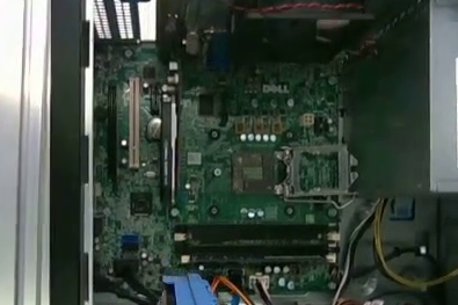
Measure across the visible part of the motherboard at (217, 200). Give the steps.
True span ≈ 19.9 cm
Edge pixels: (215, 274), (223, 71)
Span in the image = √((223 − 215)² + (274 − 71)²) = 203 px
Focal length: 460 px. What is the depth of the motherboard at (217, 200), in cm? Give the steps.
Distance from the camera = focal length × true span ÷ span in the image = 460 × 19.9 ÷ 203 = 45.1 cm
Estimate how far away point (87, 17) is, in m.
0.299
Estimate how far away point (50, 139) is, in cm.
29.2
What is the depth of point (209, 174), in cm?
45.3
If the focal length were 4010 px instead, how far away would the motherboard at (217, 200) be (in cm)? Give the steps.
Distance from the camera = focal length × true span ÷ span in the image = 4010 × 19.9 ÷ 203 = 393.1 cm
